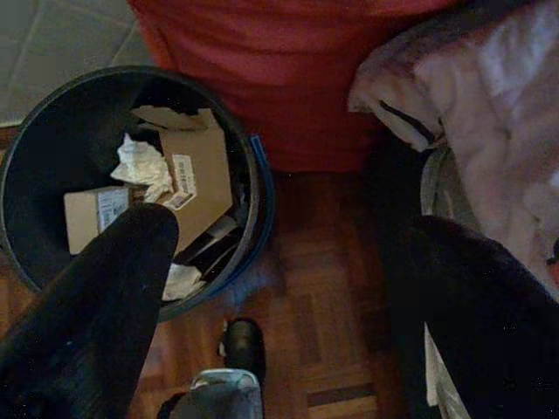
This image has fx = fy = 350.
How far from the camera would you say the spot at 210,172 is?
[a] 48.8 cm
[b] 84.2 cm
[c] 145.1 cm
a
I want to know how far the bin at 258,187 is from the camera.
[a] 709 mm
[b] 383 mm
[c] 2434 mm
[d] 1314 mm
b
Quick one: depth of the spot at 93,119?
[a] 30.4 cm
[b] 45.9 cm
b
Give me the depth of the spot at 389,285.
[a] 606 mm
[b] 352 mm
a
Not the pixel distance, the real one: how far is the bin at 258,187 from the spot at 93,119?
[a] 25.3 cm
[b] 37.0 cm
a
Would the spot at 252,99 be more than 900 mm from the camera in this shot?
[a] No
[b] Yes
a
